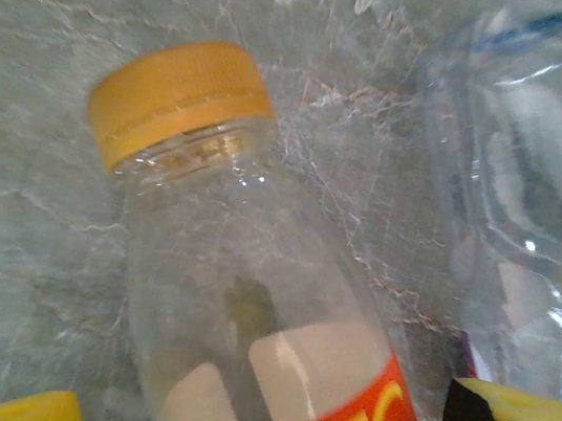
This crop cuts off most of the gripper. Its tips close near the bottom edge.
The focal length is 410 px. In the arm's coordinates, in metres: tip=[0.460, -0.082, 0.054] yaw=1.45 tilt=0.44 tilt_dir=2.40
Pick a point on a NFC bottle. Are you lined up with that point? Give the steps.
NFC bottle: at (272, 342)
Where the gripper would land: (261, 401)
Error right in the picture ≈ -0.001 m
Error up in the picture ≈ 0.019 m
Picture right, in the arm's axes = (cos(yaw), sin(yaw)) = (cos(1.45), sin(1.45)) = (0.121, 0.993)
Picture up, in the arm's axes = (-sin(yaw), cos(yaw)) = (-0.993, 0.121)
Move = error right · picture right + error up · picture up = -0.001 · (0.121, 0.993) + 0.019 · (-0.993, 0.121) = (-0.019, 0.001) m
New position = tip + move = (0.460, -0.082) + (-0.019, 0.001) = (0.441, -0.081) m
Distance to move = √((-0.019)² + 0.001²) = 0.019 m
Lined up (within 0.02 m)? 0.019 < 0.02, so yes
